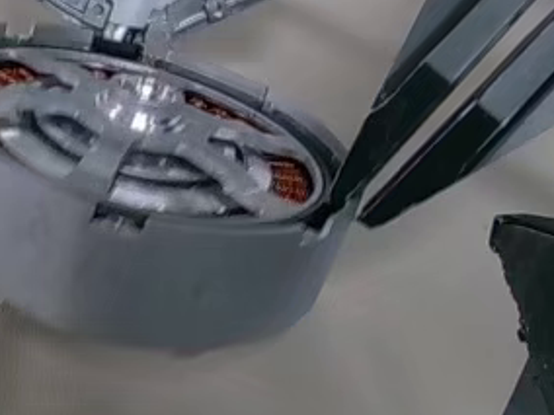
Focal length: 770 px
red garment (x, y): can't see any red garment
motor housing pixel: (114,254)
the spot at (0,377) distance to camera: 13.9 centimeters
